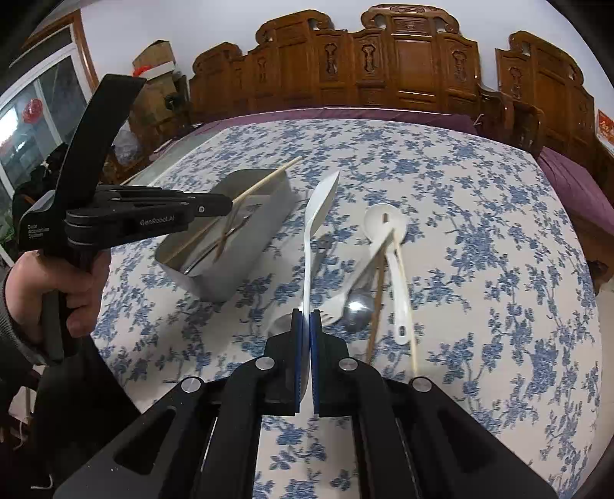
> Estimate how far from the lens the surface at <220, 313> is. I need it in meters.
approximately 0.256 meters
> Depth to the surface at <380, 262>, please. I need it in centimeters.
approximately 25.0 centimeters
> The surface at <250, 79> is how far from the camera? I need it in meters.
approximately 1.244 meters
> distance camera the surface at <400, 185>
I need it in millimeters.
approximately 349 millimeters
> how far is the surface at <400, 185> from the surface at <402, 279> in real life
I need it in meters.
approximately 0.194 meters
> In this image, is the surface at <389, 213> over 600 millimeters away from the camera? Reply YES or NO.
NO
